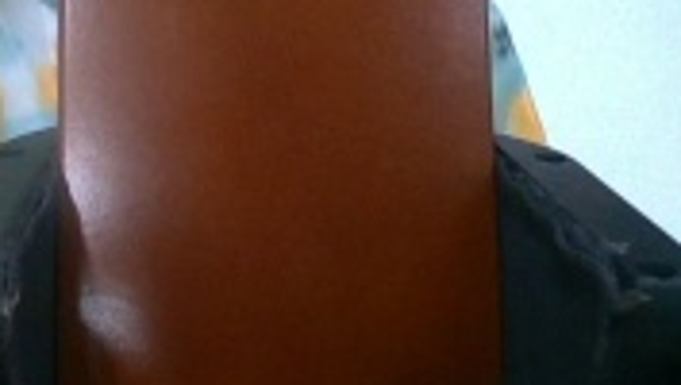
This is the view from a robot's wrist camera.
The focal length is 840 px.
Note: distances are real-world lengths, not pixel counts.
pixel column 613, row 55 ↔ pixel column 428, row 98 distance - 29 cm.
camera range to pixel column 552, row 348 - 8 cm.
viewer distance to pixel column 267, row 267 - 8 cm.
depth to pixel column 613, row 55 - 35 cm.
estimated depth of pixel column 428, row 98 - 8 cm.
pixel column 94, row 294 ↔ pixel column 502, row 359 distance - 4 cm.
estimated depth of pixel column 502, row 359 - 8 cm.
